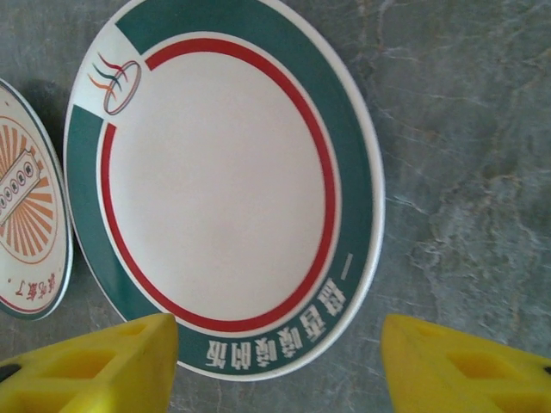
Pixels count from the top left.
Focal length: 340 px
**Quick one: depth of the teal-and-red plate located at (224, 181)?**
16.0 centimeters

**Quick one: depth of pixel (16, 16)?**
22.2 centimeters

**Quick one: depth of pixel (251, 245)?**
15.8 centimeters

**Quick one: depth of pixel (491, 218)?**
11.6 centimeters

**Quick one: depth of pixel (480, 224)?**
11.8 centimeters

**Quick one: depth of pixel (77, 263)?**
23.9 centimeters

